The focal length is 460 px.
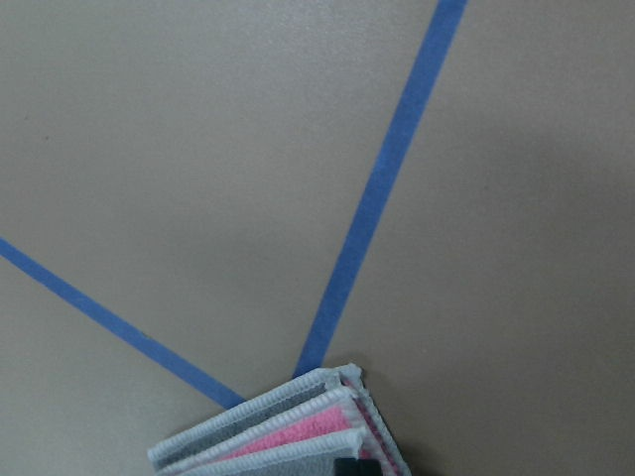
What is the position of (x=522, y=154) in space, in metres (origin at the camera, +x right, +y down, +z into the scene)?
(0.070, -0.028, 0.156)

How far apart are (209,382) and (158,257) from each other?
6.6 cm

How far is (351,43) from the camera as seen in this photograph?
0.179 meters

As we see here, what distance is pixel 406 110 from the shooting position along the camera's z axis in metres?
0.172

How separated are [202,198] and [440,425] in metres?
0.139

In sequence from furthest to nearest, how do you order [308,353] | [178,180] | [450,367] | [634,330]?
[178,180] > [308,353] > [450,367] > [634,330]

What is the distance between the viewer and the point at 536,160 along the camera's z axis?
0.155 meters

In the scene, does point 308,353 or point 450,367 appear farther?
point 308,353

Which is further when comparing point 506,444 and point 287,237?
point 287,237

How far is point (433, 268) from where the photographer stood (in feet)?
0.561

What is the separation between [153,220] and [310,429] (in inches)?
4.85

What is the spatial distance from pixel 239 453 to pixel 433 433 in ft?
0.282

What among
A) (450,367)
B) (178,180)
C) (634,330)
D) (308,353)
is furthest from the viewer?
(178,180)

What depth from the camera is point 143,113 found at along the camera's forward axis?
0.735ft

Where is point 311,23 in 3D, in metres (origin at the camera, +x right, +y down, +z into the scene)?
(-0.003, -0.086, 0.185)

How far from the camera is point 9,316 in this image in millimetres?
277

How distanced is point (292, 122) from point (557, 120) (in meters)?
0.099

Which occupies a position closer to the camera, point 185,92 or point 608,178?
point 608,178

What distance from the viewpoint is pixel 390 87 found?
173 millimetres

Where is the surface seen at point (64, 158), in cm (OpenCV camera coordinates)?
(-13.8, -4.3, 24.9)

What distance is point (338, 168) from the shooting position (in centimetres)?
18.4

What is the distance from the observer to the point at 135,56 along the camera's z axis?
0.735 ft

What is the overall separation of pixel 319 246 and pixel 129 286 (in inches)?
4.31
